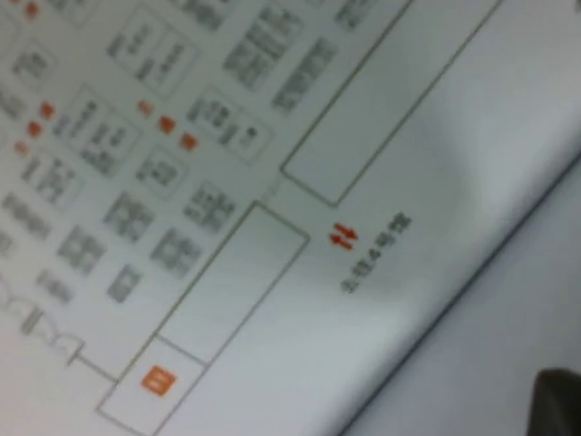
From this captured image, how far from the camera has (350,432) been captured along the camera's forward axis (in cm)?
16.6

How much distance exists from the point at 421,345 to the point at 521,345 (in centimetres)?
1.9

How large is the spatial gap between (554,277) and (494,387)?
0.080 feet

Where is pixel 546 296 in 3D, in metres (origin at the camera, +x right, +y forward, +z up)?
(0.049, 0.155, -0.015)

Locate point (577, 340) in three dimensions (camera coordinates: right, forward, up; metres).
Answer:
(0.055, 0.153, -0.023)

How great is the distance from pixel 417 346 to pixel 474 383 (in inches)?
0.51

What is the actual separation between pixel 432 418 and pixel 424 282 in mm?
28

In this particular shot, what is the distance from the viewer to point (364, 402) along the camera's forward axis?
0.164 m

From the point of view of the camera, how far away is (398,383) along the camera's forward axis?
16.3 cm

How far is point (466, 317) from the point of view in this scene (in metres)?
0.159

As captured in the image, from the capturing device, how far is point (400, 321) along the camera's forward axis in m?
0.157

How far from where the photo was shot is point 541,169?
151 millimetres

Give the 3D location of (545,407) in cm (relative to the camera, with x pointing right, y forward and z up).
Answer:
(3.5, 11.1, -2.6)

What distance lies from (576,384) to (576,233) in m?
0.050

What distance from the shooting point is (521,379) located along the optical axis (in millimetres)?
156

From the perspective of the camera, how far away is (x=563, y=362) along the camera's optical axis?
15.4 centimetres

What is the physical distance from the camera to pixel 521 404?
156mm
